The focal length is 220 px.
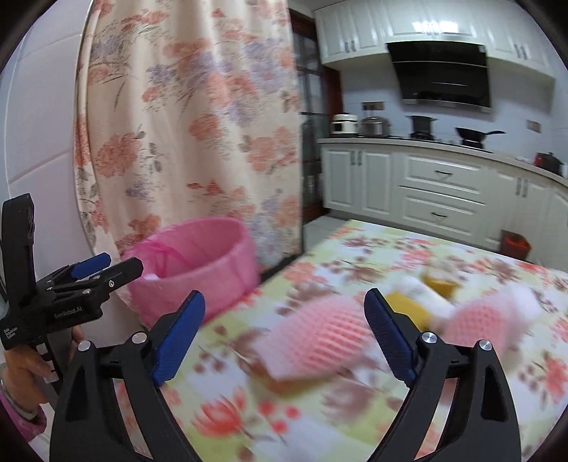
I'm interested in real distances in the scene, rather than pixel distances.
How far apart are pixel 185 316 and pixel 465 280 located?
0.396 meters

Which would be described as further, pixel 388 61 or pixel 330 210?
pixel 330 210

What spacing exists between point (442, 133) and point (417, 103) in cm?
37.0

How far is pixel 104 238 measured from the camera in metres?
0.344

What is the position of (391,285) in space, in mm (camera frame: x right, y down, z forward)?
(164, 78, 304)

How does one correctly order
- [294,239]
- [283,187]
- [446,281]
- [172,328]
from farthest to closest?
1. [294,239]
2. [283,187]
3. [446,281]
4. [172,328]

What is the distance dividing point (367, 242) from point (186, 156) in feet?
1.515

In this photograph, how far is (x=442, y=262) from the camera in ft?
0.933

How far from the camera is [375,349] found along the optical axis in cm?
21.0

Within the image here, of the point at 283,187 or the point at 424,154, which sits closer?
the point at 283,187

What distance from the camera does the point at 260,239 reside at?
0.655 m

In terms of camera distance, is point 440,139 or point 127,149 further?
point 440,139

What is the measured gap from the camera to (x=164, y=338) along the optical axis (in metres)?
0.070

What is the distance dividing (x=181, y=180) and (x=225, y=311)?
0.350 metres

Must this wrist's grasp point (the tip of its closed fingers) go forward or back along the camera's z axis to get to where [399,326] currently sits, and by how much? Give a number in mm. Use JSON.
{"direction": "back", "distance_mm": 52}

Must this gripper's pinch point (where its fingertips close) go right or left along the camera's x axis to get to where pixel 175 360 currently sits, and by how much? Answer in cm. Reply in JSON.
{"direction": "left", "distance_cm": 4.7}

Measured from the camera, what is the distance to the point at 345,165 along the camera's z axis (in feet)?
5.978

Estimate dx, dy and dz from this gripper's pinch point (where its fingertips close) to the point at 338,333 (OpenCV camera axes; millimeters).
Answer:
(48, 55, 58)

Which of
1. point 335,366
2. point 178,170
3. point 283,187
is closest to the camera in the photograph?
point 335,366

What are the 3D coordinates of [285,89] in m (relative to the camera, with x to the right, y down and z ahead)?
(0.002, -0.473, 0.600)

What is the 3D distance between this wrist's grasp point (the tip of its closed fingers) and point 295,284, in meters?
0.217

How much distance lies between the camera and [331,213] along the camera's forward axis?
2.201 meters

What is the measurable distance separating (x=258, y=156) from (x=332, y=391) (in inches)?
23.21

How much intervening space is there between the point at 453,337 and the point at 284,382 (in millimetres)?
182

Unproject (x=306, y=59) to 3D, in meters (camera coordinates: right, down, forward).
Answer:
(0.222, -1.845, 1.748)

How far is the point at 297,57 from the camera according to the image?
1687 mm

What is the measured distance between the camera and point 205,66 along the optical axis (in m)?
0.390
